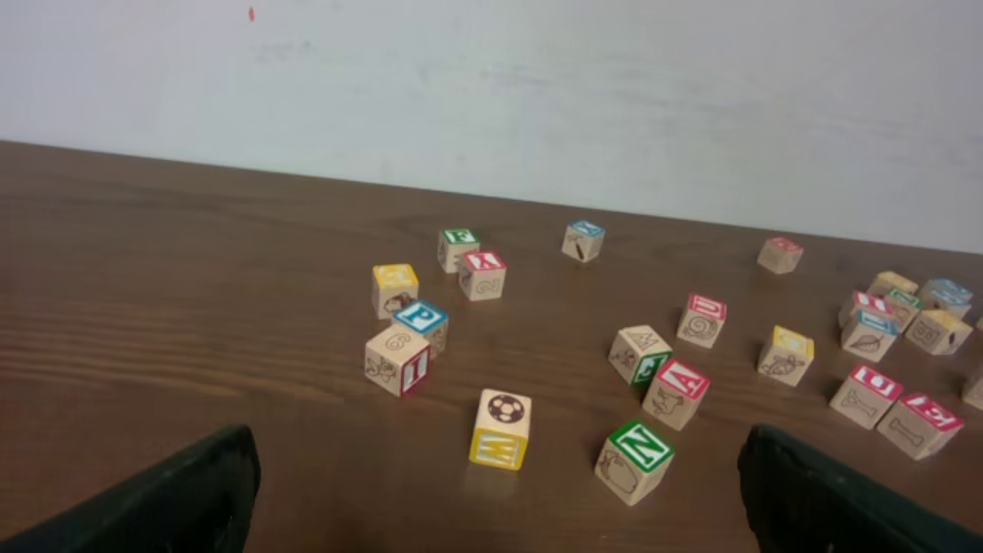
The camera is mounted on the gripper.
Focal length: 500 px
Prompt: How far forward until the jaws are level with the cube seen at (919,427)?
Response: 18.7 centimeters

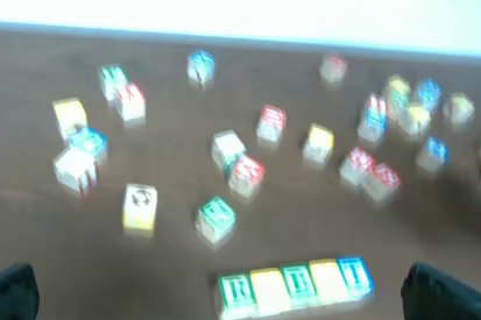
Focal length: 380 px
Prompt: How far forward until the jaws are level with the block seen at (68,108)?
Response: 35.0 centimeters

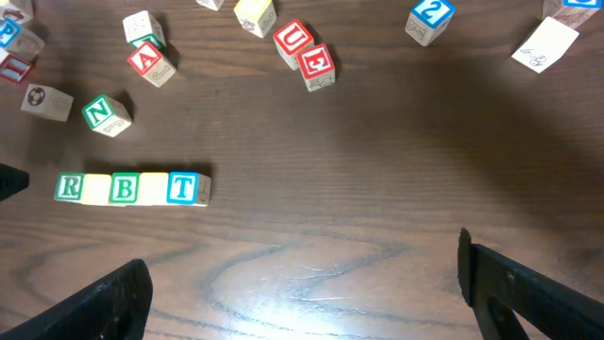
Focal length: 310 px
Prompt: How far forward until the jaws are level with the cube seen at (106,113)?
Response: 23.4 centimeters

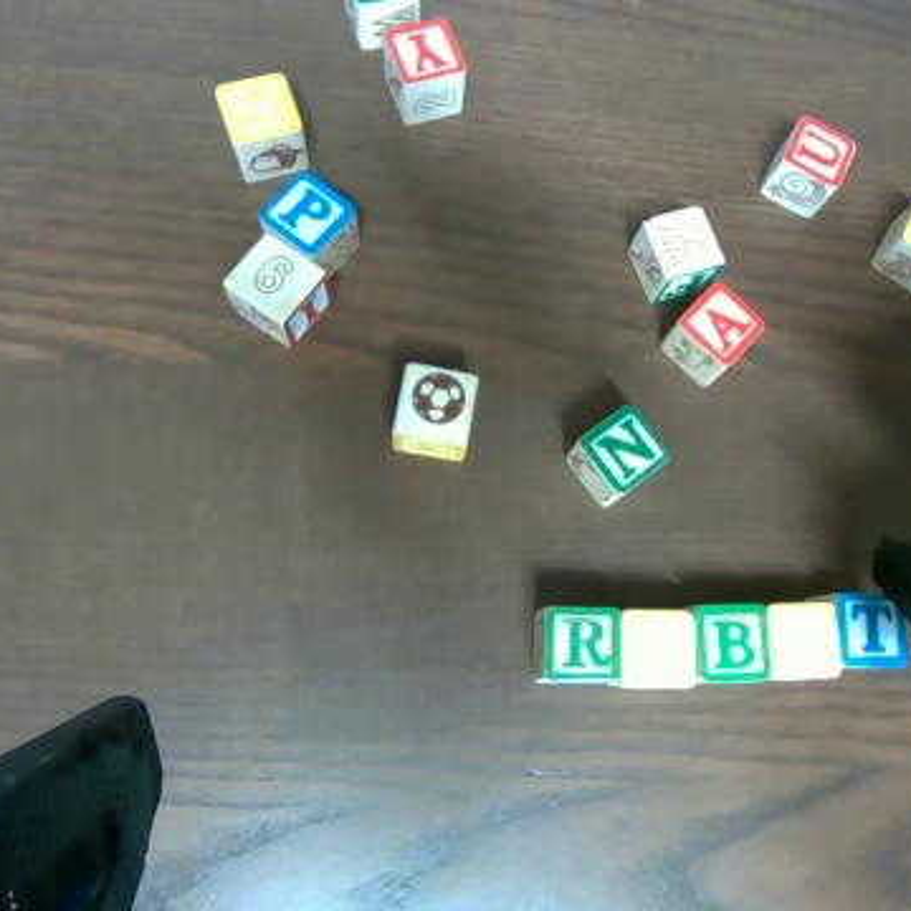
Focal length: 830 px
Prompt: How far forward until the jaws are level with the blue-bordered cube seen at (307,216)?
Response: 27.8 centimeters

